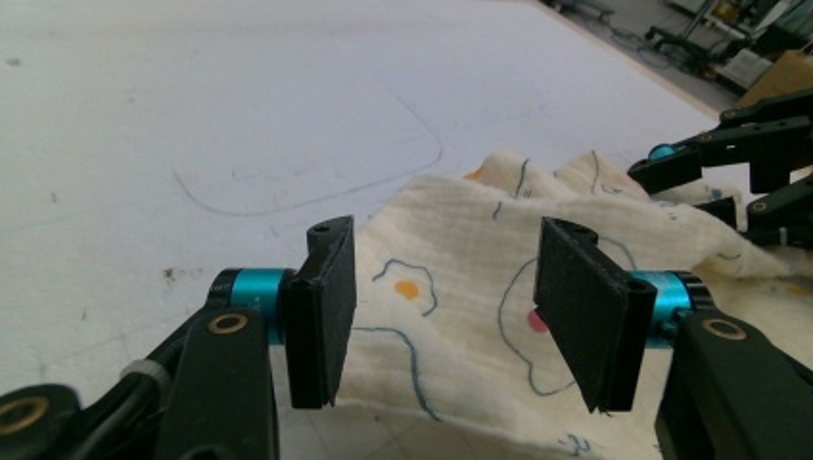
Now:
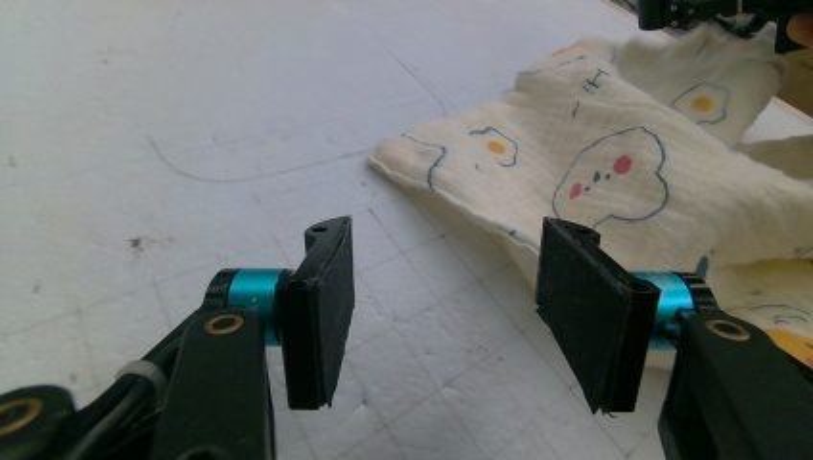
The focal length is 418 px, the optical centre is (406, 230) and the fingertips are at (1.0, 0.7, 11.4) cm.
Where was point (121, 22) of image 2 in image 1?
[144, 61]
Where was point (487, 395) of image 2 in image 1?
[484, 402]
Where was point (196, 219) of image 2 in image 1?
[221, 251]
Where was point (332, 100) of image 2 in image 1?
[339, 137]
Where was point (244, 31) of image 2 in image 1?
[256, 69]
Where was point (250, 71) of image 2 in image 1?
[263, 109]
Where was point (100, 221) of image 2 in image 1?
[136, 253]
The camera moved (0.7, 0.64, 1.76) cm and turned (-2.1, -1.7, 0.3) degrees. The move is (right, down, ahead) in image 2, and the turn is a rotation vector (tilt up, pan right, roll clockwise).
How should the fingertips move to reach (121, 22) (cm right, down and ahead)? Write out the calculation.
Same point in image 1: (144, 61)
Lens distortion: small
With the camera's turn undone = (144, 61) rotated by (2.1, 1.7, -0.3) degrees = (156, 48)
Disparity in x = 156 − 121 = 35 px
Pixels from centre = 156 − 406 = -250 px
Depth = (focal length × move right − pixels from centre × move ahead) ÷ disparity = (418 × 0.7 − (-250) × 1.76) ÷ 35 = (292.6 − (-440)) ÷ 35 = 732.6 ÷ 35 = 20.9 cm
Right of the camera ≈ -14.4 cm
Down from the camera ≈ -10.5 cm
Offset = (right, down, depth) − fingertips = (-14.4, -10.5, 20.9) − (1.0, 0.7, 11.4) = (-15.4, -11.2, 9.5) cm
Is that point where the fingertips would close? no
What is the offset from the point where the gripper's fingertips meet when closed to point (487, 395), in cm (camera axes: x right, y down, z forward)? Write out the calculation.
Same point in image 1: (484, 402)
Lens distortion: small, but the parallax is too slight for a reliable depth
Depth ≈ 13.0 cm
Right of the camera = (x − centre x) × depth ÷ focal length = (487 − 406) × 13.0 ÷ 418 = 2.5 cm
Down from the camera = (y − centre y) × depth ÷ focal length = (395 − 230) × 13.0 ÷ 418 = 5.1 cm
Offset = (right, down, depth) − fingertips = (2.5, 5.1, 13.0) − (1.0, 0.7, 11.4) = (1.5, 4.4, 1.6) cm
Is that point where the fingertips would close? no
